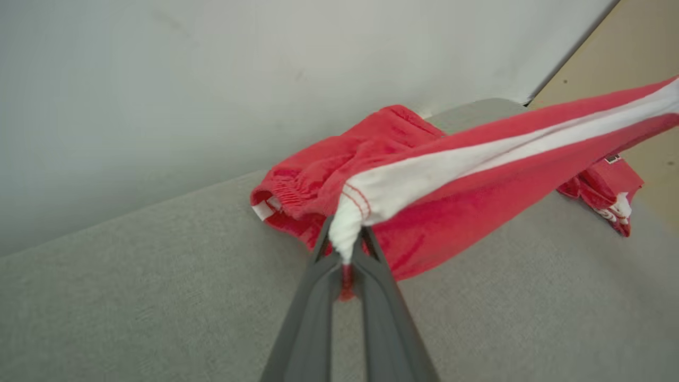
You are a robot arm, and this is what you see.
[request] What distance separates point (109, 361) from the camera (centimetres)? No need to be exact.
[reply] Approximately 16 centimetres
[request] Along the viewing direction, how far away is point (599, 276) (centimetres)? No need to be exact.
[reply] Approximately 29 centimetres
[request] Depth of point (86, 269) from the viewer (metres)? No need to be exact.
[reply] Approximately 0.19 metres
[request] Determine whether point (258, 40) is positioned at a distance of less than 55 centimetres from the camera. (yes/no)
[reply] Yes
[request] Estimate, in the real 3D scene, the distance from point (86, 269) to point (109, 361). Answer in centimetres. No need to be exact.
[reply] Approximately 8 centimetres
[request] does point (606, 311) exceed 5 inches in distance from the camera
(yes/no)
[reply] Yes
